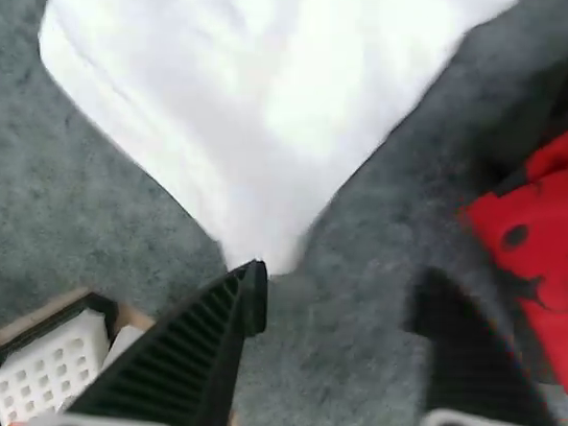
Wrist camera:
### From the camera's point of view, is point (x=215, y=107) more than 100 millimetres away?
Yes.

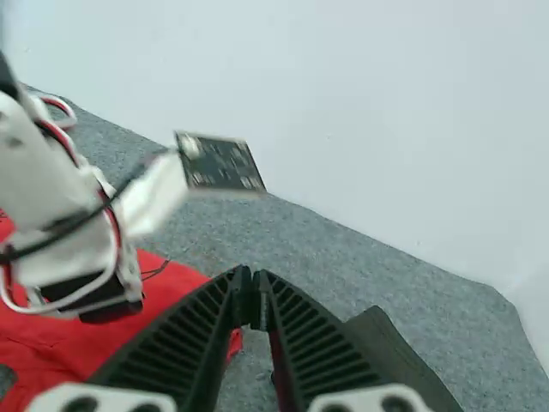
### From the camera's point of view, is point (x=520, y=140) more than 1000 millimetres away?
No.

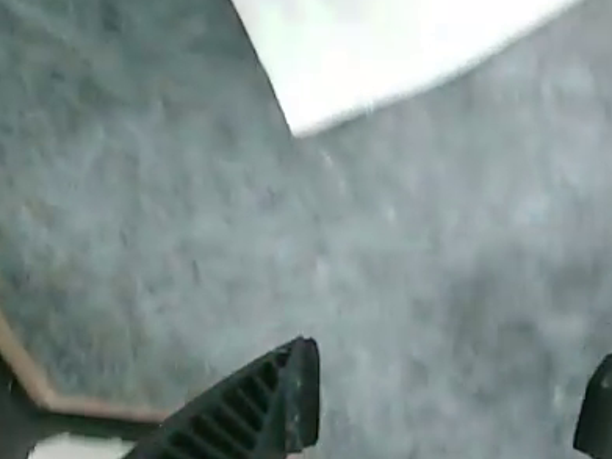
### From the camera's point of view, is point (x=611, y=143) more than 300 millimetres away?
No.

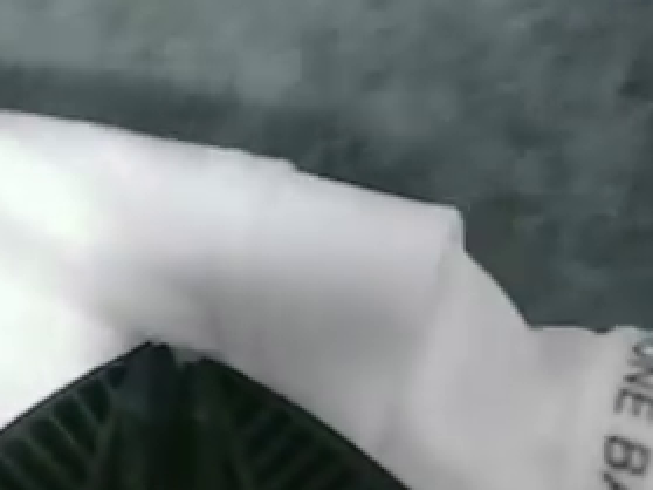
### From the camera's point of view, is point (x=214, y=481) more than 60 millimetres away?
Yes.

